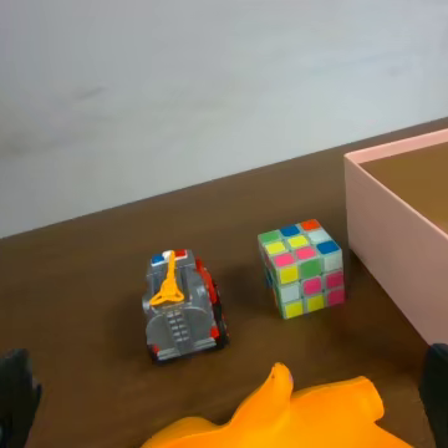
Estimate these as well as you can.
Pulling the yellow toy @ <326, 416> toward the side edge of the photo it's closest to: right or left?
Right
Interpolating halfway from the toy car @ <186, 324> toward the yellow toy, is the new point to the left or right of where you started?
Right
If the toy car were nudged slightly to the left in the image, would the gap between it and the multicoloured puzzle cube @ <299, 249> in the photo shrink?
No
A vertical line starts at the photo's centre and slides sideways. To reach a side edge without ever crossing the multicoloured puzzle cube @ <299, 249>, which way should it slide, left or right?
Left
